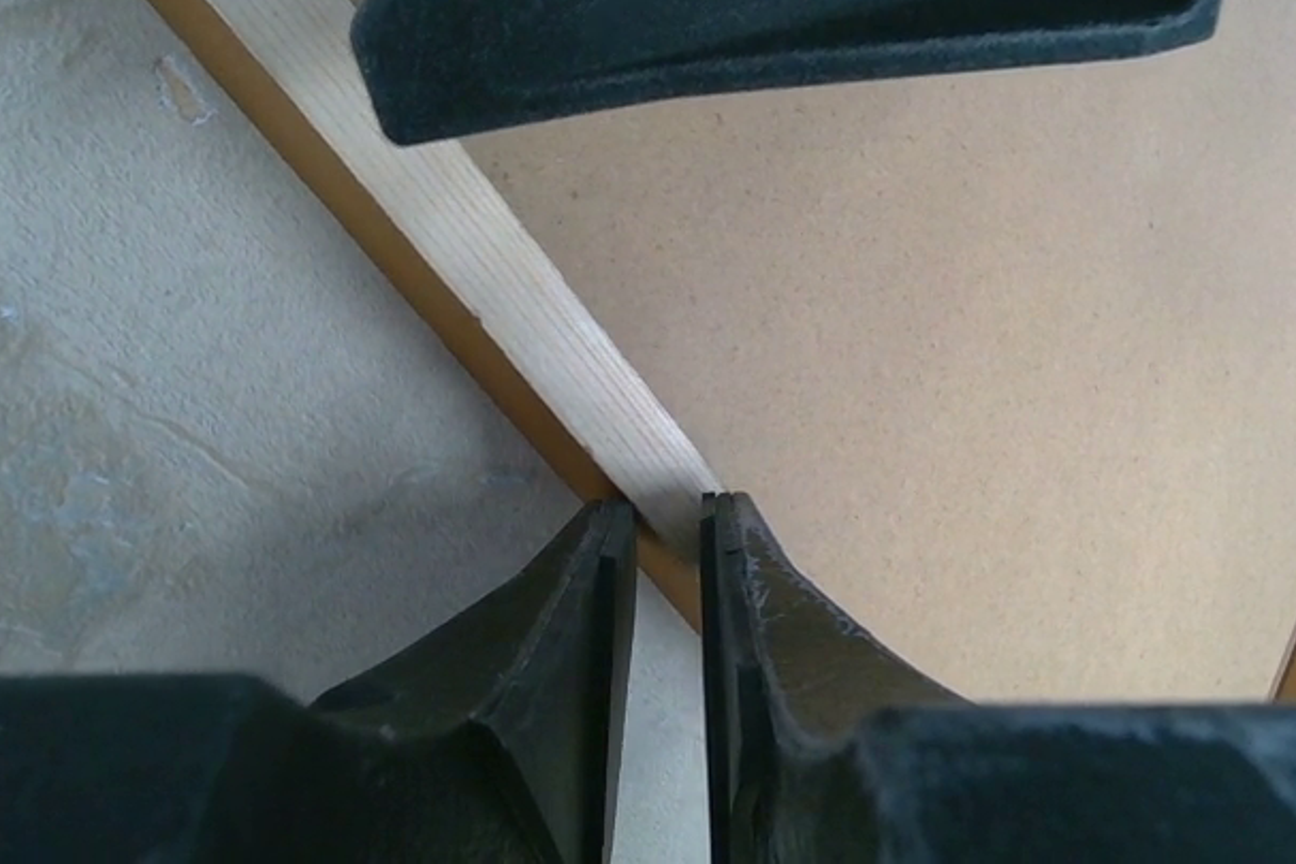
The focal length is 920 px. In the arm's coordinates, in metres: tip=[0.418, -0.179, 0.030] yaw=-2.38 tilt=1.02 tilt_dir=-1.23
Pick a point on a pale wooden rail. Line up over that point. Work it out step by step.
Pale wooden rail: pixel (430, 214)
Spot straight below the gripper: (666, 515)
Gap right in the image ≈ -0.040 m
Gap up in the image ≈ 0.044 m
Image right, in the arm's axes = (cos(yaw), sin(yaw)) = (cos(-2.38), sin(-2.38)) = (-0.724, -0.690)
Image up, in the arm's axes = (-sin(yaw), cos(yaw)) = (0.690, -0.724)
Move = gap right · image right + gap up · image up = -0.040 · (-0.724, -0.690) + 0.044 · (0.690, -0.724) = (0.059, -0.004) m
New position = tip + move = (0.418, -0.179) + (0.059, -0.004) = (0.477, -0.183) m
Distance to move = √(0.059² + (-0.004)²) = 0.059 m
Lined up already (within 0.02 m)? 0.059 ≥ 0.02, so no
